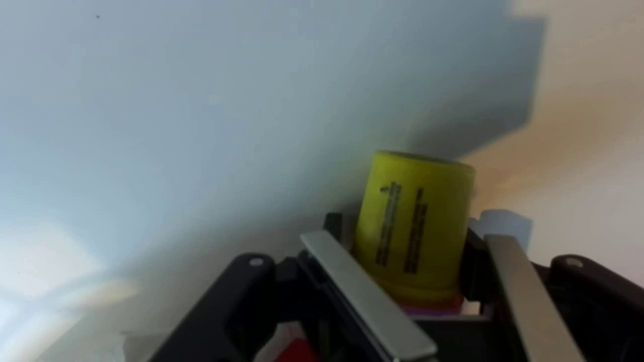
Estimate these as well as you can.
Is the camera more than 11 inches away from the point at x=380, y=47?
no
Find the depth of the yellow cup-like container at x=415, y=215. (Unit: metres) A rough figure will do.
It's 0.13 metres away.
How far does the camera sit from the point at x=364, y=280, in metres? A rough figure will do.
About 0.10 metres.
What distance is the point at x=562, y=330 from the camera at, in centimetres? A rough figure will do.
Depth: 8 centimetres.
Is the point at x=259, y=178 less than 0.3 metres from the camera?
yes
